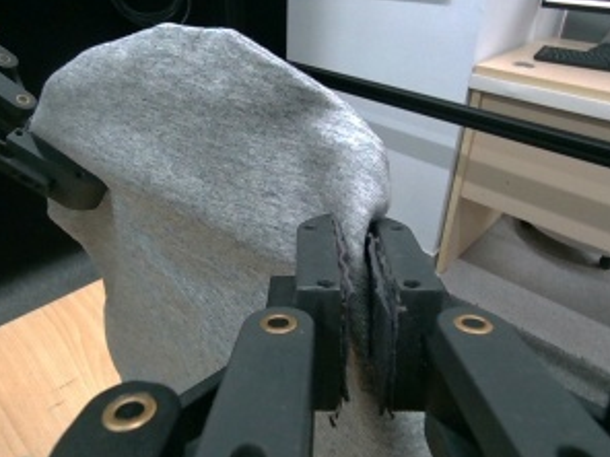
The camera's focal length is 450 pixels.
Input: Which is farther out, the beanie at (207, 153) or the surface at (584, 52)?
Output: the surface at (584, 52)
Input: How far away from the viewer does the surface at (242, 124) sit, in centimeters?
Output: 13.8 centimeters
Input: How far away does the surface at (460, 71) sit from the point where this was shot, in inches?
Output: 48.1 inches
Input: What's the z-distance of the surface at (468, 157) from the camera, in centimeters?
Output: 136.5 centimeters
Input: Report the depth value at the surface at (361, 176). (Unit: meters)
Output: 0.113 meters
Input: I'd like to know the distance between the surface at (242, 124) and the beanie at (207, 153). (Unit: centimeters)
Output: 1.7 centimeters
